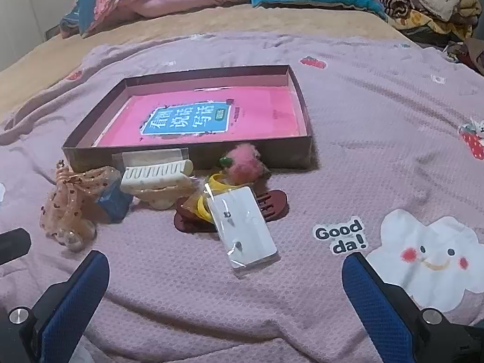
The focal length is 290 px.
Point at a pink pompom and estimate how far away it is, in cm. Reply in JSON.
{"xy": [245, 169], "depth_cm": 27.3}
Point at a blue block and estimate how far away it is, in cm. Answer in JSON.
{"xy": [112, 200], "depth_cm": 27.4}
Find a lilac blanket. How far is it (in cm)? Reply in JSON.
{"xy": [432, 177], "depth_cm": 27.2}
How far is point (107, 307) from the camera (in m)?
0.211
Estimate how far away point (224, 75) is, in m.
0.479
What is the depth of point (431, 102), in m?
0.384
